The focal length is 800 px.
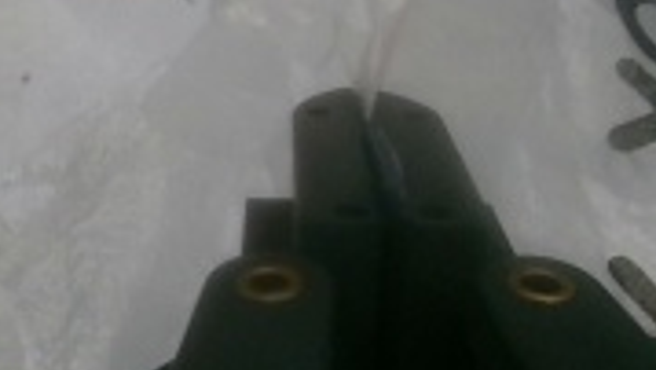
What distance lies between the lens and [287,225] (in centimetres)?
8.7

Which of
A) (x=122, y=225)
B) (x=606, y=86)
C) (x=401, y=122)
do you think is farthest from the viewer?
(x=606, y=86)

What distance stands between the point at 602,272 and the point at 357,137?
7.6cm

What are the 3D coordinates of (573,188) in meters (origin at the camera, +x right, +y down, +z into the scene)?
(0.050, 0.001, 0.166)

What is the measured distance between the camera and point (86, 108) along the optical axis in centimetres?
17.3

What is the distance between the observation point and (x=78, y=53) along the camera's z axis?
0.18 metres

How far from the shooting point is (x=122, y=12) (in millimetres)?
191

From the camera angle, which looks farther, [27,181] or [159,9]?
[159,9]

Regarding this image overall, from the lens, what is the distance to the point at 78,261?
152mm

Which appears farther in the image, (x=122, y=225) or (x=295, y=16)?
(x=295, y=16)

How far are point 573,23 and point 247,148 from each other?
8.5 centimetres

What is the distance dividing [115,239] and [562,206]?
0.09 metres

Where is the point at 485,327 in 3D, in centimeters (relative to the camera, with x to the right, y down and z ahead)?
(1.4, 1.2, 7.0)

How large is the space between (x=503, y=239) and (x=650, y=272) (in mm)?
89

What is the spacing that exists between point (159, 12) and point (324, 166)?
115mm

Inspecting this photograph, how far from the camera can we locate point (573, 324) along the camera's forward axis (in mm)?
68

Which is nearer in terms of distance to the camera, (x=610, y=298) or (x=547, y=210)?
(x=610, y=298)

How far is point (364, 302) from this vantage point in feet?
0.27

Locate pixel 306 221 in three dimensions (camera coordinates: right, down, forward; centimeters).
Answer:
(-0.2, 0.4, 8.1)

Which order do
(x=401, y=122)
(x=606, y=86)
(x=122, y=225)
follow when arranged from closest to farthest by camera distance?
1. (x=401, y=122)
2. (x=122, y=225)
3. (x=606, y=86)

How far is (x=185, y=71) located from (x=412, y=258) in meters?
0.12

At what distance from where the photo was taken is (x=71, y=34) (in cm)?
18.6

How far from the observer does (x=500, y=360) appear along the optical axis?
0.222ft
